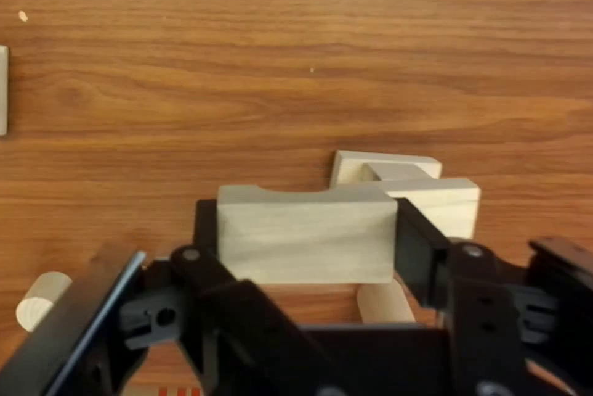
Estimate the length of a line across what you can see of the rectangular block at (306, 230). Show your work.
True size ≈ 3.1 cm
Endpoints: (306, 192), (307, 283)
Size in pixels = √((307 − 306)² + (283 − 192)²) = 91 px
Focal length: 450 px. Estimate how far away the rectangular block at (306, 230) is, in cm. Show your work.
Depth = focal length × true size / size in pixels = 450 × 3.1 / 91 = 15.3 cm
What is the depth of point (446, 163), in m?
0.28
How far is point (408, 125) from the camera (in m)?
0.28
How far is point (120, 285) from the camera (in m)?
0.11
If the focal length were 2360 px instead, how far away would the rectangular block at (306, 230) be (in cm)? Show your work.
Depth = focal length × true size / size in pixels = 2360 × 3.1 / 91 = 80.4 cm
